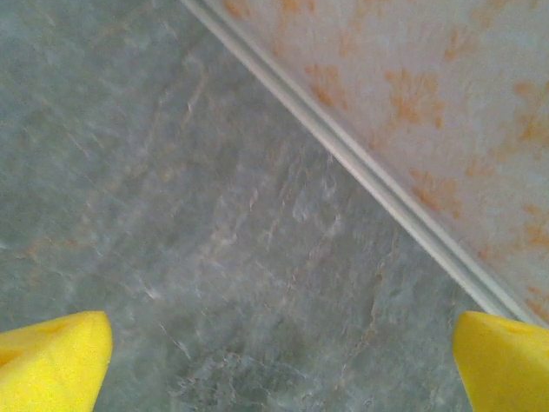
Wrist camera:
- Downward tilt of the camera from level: 71 deg
